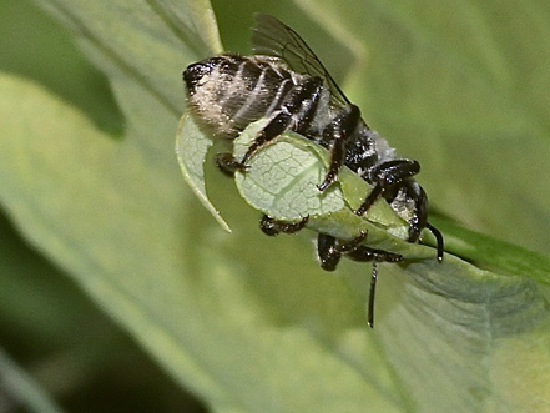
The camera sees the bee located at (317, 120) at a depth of 8.8 centimetres.
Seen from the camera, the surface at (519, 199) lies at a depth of 9.7 centimetres.
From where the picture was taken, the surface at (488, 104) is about 9.9 centimetres away.
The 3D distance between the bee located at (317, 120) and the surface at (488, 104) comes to 1.3 centimetres.
